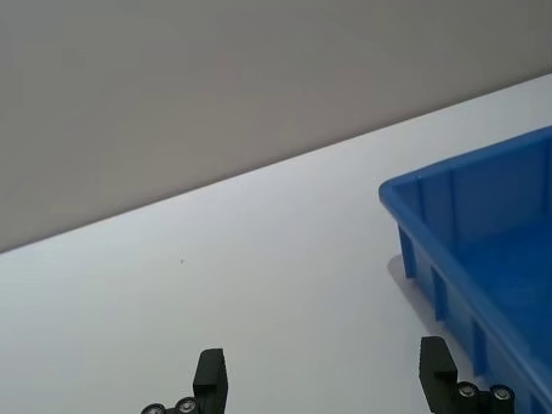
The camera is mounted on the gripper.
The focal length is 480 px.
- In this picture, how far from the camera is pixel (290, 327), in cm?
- Approximately 32.0cm.
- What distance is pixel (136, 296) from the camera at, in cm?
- That's 37.2cm.
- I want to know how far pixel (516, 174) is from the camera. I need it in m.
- Somewhere near 0.307m.
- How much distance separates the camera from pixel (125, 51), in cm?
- I'd say 45.2cm.
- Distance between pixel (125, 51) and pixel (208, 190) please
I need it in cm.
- Best guess: 15.3cm.
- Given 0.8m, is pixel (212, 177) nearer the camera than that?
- yep
